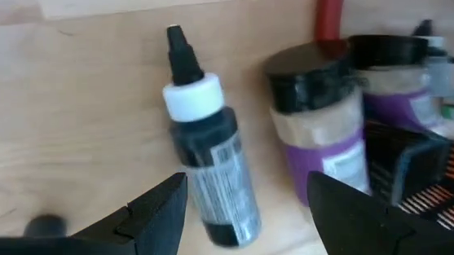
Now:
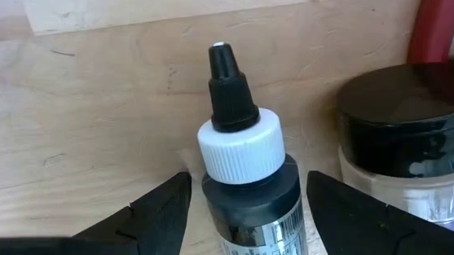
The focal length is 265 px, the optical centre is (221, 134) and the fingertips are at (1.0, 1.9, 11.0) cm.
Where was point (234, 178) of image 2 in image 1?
[189, 117]
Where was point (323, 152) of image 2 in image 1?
[258, 111]
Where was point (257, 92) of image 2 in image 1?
[204, 64]
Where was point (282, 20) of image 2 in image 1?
[220, 11]
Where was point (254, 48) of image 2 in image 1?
[201, 31]
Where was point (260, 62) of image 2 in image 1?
[206, 42]
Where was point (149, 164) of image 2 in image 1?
[127, 118]
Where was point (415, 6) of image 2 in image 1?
[313, 3]
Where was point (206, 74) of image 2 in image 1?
[165, 47]
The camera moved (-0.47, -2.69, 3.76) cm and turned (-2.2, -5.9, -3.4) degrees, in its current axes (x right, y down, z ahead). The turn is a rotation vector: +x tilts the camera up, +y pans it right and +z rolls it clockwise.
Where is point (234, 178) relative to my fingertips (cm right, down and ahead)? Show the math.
Same point in image 1: (189, 117)
Lens distortion: small
With the camera's turn undone = (189, 117) rotated by (2.2, 5.9, 3.4) degrees = (218, 106)
Shift in y = 106 − 178 = -72 px
Pixels from centre = 106 − 134 = -28 px
Depth = (focal length × move down − pixels from centre × move ahead) / shift = (265 × (-2.69) − (-28) × 3.76) / (-72) = (-712.85 − (-105.28)) / (-72) = -607.57 / (-72) = 8.4 cm
Right of the camera = (x − centre x) × depth / focal length = (234 − 221) × 8.4 / 265 = 0.4 cm
Down from the camera = (y − centre y) × depth / focal length = (178 − 134) × 8.4 / 265 = 1.4 cm
From the fingertips = (right, down, depth) − fingertips = (0.4, 1.4, 8.4) − (1.0, 1.9, 11.0) = (-0.6, -0.5, -2.6) cm
Between the fingers? maybe
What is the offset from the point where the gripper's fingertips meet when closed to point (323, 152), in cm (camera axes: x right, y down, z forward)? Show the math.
Same point in image 1: (258, 111)
Lens distortion: small
With the camera's turn undone = (258, 111) rotated by (2.2, 5.9, 3.4) degrees = (288, 103)
Shift in y = 103 − 152 = -49 px
Pixels from centre = 103 − 134 = -31 px
Depth = (focal length × move down − pixels from centre × move ahead) / shift = (265 × (-2.69) − (-31) × 3.76) / (-49) = (-712.85 − (-116.56)) / (-49) = -596.29 / (-49) = 12.2 cm
Right of the camera = (x − centre x) × depth / focal length = (323 − 221) × 12.2 / 265 = 4.7 cm
Down from the camera = (y − centre y) × depth / focal length = (152 − 134) × 12.2 / 265 = 0.8 cm
From the fingertips = (right, down, depth) − fingertips = (4.7, 0.8, 12.2) − (1.0, 1.9, 11.0) = (3.7, -1.1, 1.2) cm
Between the fingers? no
